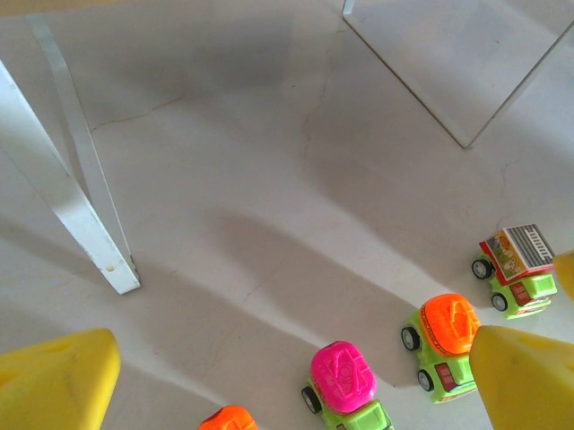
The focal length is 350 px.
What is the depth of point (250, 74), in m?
0.309
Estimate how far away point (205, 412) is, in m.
0.172
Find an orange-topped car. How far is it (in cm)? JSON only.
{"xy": [439, 331], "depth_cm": 17.6}
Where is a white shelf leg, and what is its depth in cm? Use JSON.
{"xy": [27, 143], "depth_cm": 9.8}
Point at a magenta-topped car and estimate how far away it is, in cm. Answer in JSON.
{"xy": [339, 390], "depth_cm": 15.4}
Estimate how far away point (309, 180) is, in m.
0.257
